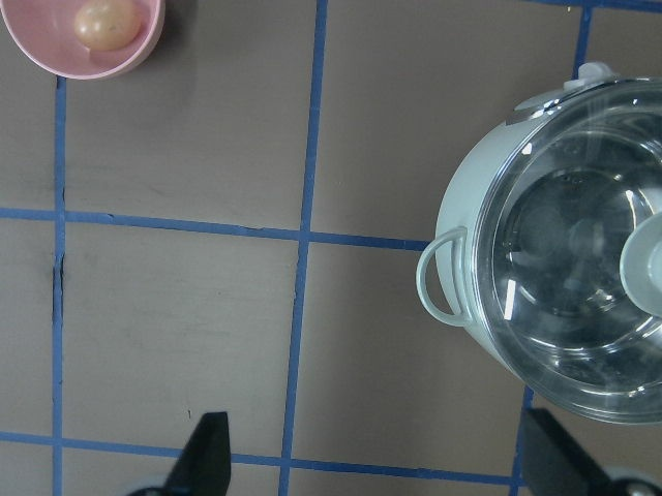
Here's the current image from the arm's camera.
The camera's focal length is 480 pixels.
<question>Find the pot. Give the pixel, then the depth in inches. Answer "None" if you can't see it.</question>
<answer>[465, 196], 14.4 inches</answer>
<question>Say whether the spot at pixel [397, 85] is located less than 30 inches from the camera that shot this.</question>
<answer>Yes.</answer>
